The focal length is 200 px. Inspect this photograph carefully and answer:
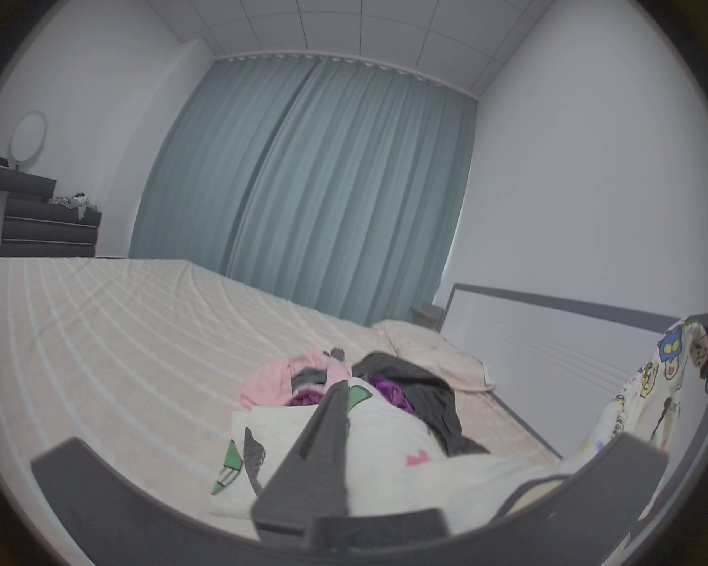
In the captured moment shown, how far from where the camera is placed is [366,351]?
83.1 cm

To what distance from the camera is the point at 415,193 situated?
155.2 centimetres

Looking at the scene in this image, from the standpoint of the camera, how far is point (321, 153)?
1488 millimetres

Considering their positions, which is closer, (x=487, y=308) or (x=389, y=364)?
(x=389, y=364)

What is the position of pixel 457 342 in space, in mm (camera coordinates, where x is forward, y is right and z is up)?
(1049, 598, -341)

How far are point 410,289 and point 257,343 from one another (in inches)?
52.71

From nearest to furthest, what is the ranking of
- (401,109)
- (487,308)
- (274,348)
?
(274,348)
(487,308)
(401,109)

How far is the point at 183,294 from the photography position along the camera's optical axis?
27.01 inches

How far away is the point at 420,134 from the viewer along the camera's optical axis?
1508 millimetres

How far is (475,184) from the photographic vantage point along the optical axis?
53.89 inches

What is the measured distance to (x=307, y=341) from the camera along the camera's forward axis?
0.75m

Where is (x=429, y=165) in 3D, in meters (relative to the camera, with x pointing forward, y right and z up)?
(1.535, 0.672, 1.032)

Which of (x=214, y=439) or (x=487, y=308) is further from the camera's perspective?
(x=487, y=308)

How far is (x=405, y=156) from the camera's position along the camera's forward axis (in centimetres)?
150.9

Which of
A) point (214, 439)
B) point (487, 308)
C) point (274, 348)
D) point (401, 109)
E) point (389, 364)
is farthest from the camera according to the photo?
point (401, 109)

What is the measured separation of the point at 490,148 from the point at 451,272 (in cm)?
106.8

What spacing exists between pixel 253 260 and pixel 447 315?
154.4 cm

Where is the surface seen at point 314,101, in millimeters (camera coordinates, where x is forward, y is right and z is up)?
(1447, -367, 1735)

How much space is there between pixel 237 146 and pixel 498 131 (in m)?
2.25

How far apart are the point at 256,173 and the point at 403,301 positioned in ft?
5.58

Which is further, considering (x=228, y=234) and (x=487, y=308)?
(x=228, y=234)

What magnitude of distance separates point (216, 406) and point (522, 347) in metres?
0.95

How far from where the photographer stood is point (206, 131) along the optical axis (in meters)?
1.43
